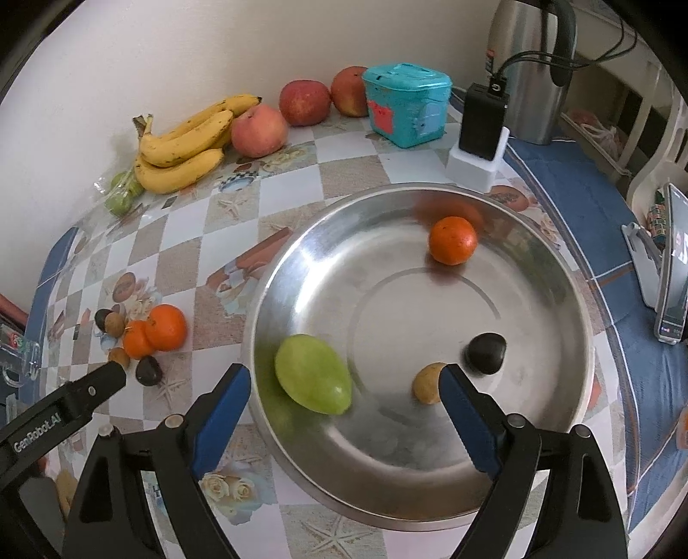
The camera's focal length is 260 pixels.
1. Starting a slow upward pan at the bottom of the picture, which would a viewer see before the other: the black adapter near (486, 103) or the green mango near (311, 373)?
The green mango.
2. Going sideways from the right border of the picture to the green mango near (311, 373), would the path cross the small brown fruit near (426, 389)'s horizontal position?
Yes.
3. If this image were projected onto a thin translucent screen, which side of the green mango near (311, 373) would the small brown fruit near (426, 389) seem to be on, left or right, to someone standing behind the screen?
Left.
